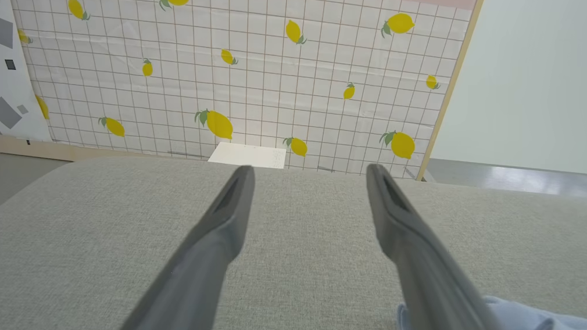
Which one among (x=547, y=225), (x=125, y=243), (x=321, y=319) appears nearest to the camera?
(x=321, y=319)

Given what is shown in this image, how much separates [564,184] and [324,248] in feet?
4.642

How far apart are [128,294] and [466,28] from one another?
90.5 centimetres

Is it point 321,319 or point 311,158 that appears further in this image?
point 311,158

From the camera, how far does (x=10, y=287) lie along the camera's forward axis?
21.7 cm

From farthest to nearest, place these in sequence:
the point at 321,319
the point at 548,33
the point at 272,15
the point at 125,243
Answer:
1. the point at 548,33
2. the point at 272,15
3. the point at 125,243
4. the point at 321,319

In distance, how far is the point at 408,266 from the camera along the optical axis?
2.74 inches

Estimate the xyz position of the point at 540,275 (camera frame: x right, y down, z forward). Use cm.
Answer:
(23.8, 10.7, 26.2)

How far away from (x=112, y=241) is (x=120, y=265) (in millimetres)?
33

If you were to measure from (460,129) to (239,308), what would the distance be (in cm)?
107.9

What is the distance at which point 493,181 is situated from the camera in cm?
112.5

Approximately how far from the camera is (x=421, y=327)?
0.200 ft

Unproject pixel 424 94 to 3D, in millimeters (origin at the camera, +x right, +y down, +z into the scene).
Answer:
(385, -209, 810)

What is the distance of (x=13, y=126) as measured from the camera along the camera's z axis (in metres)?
0.924

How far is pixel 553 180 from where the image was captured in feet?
3.739

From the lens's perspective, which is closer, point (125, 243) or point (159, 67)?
point (125, 243)

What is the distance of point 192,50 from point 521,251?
32.25 inches

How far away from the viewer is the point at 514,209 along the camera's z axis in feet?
1.207

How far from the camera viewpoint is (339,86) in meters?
0.809

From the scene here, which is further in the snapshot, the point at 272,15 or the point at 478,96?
the point at 478,96

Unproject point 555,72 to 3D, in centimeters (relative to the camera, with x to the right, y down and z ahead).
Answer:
(90.4, -31.7, 91.0)

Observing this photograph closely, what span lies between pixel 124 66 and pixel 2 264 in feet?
2.352

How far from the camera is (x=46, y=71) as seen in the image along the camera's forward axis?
2.680 feet
